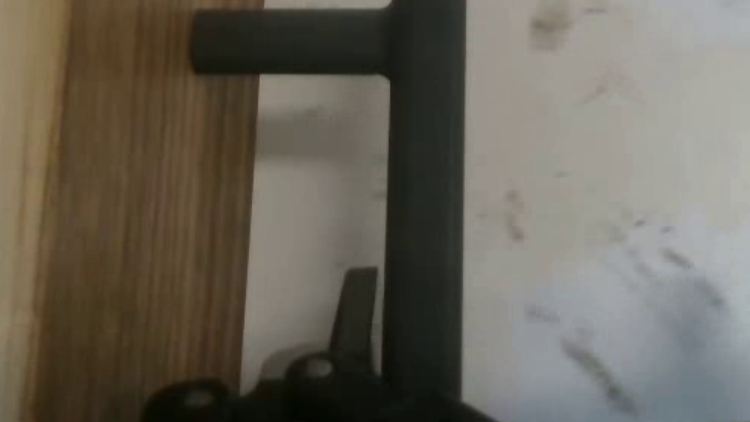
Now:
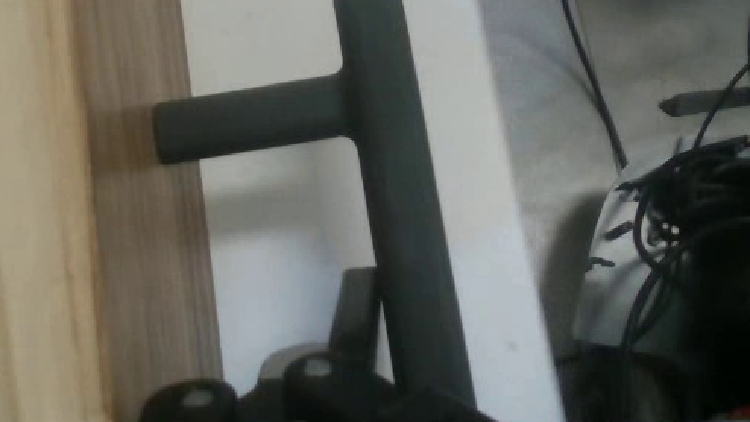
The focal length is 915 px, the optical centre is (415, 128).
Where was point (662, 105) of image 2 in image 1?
out of view
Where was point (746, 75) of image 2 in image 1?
out of view
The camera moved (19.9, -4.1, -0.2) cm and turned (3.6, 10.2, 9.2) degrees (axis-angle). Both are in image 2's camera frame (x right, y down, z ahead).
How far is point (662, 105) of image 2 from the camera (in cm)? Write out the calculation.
In image 1: out of view, so can't triangulate
Estimated depth ≈ 85.6 cm
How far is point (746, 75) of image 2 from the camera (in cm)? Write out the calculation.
In image 1: out of view, so can't triangulate
Estimated depth ≈ 86.7 cm
